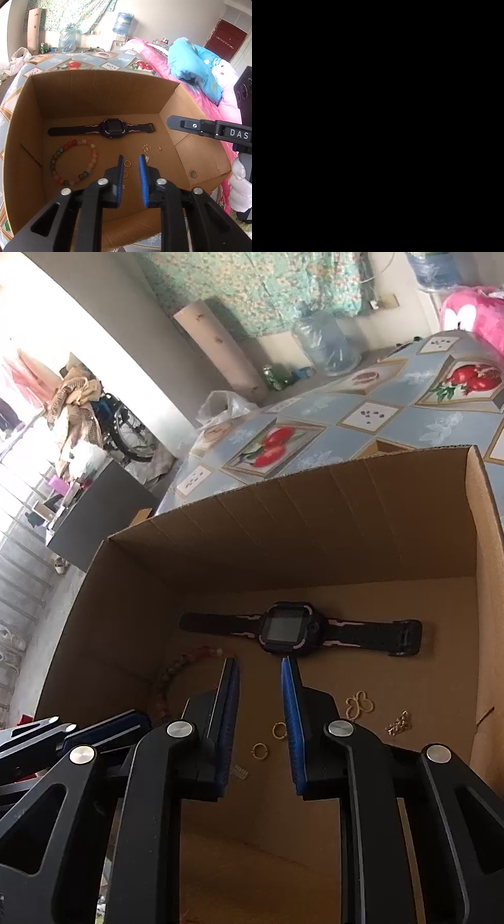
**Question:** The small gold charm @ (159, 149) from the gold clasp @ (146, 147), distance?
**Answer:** About 0.032 m apart.

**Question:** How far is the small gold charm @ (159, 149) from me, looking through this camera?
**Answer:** Estimated at 0.255 m.

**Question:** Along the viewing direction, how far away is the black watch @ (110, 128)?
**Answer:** Roughly 0.232 m from the viewpoint.

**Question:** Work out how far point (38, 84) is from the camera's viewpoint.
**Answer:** It's roughly 0.146 m from the lens.

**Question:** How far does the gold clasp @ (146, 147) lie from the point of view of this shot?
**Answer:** Roughly 0.248 m.

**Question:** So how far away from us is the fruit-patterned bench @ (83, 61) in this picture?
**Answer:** The depth is 0.379 m.

